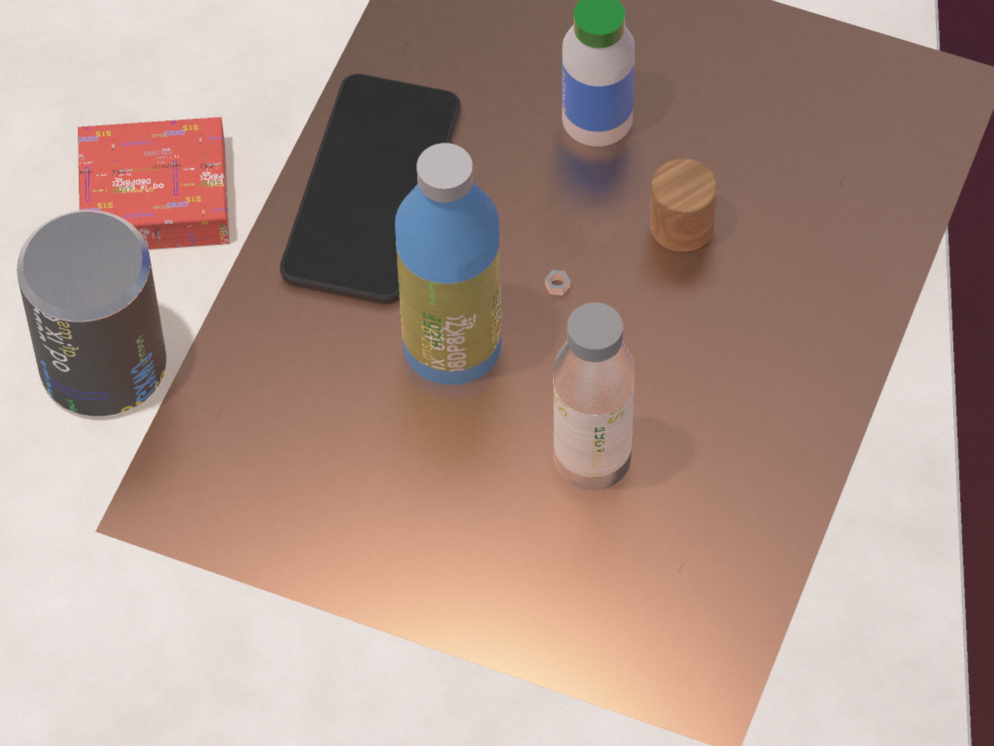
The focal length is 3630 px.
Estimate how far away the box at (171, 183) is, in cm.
212.4
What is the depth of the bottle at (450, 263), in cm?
201.3
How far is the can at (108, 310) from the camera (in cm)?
202.3
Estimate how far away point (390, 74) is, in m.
2.209
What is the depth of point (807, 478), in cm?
205.5
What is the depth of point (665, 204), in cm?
210.4
